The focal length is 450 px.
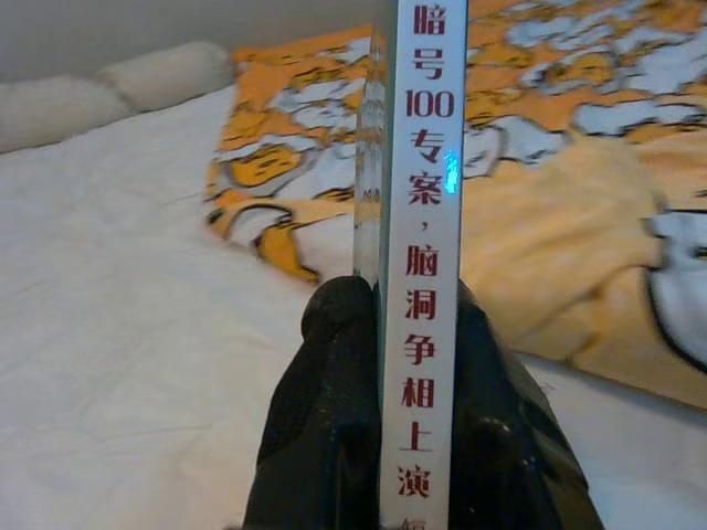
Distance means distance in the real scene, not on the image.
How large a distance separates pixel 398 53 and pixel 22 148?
1.146 metres

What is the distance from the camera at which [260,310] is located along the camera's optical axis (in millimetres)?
392

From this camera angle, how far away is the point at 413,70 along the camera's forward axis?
0.063 m

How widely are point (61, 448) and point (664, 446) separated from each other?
385mm

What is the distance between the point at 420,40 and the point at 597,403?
269 millimetres

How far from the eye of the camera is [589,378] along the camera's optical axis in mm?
279

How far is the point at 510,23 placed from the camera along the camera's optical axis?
0.951m

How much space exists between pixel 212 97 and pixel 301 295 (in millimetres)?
736

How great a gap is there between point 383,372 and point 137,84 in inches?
44.14

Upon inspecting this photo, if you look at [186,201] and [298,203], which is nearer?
[298,203]

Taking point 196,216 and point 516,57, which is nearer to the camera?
point 196,216

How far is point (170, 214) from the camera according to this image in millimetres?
574

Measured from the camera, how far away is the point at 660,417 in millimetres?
255

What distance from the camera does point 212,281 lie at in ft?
1.445

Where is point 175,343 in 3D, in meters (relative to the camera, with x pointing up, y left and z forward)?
(-0.063, 0.153, 0.381)

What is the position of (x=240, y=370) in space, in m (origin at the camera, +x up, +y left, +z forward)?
(-0.077, 0.089, 0.344)

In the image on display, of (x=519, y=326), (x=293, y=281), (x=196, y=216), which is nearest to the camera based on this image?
(x=519, y=326)

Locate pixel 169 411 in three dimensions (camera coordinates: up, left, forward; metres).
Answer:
(-0.102, 0.135, 0.326)

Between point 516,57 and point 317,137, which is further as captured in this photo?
point 516,57

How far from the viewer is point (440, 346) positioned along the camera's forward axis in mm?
60

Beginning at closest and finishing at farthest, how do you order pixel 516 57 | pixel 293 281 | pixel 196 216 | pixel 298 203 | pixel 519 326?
pixel 519 326, pixel 293 281, pixel 298 203, pixel 196 216, pixel 516 57

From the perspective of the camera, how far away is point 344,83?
0.852m

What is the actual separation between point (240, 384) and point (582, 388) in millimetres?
232
